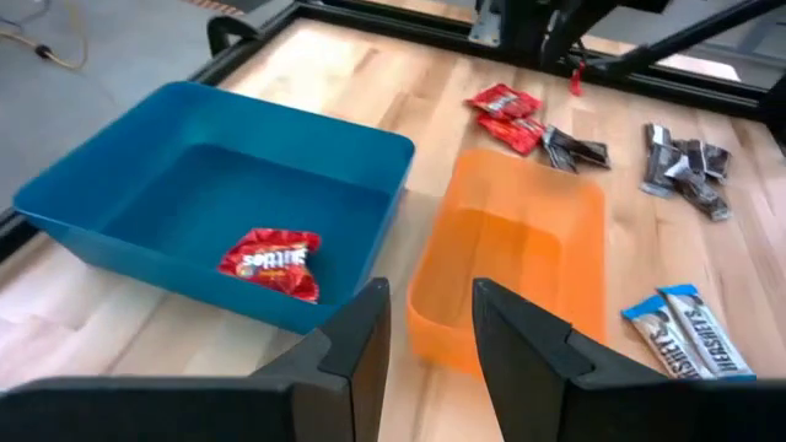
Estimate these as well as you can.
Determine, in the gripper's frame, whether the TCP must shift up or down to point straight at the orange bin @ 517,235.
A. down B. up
A
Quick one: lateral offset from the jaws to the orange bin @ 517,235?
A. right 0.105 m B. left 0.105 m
A
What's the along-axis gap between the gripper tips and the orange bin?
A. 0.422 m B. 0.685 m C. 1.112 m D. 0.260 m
D
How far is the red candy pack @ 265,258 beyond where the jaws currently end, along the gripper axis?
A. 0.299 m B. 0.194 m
B
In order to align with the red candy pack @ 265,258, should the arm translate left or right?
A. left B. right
A
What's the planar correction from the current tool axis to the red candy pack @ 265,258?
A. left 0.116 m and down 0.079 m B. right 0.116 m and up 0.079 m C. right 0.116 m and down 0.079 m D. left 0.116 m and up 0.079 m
A
